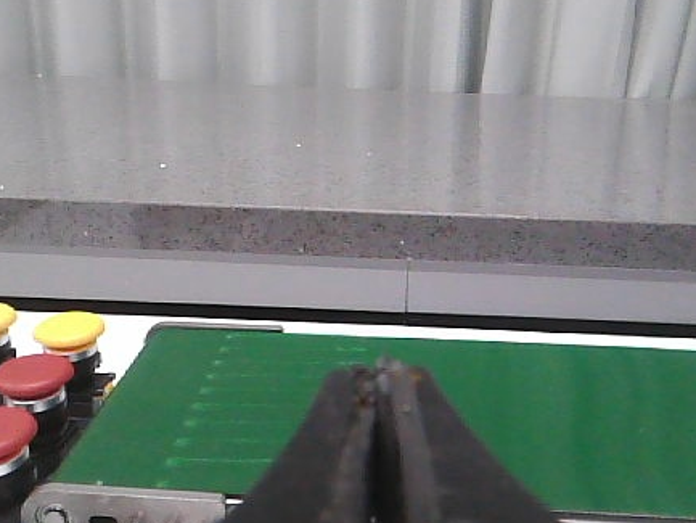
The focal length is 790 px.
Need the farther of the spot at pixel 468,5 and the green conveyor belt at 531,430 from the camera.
I'd go with the spot at pixel 468,5.
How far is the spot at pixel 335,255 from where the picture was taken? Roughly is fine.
It's about 62 cm away.
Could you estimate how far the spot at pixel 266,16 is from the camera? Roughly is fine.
It's about 104 cm away.
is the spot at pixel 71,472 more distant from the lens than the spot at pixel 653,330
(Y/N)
N.
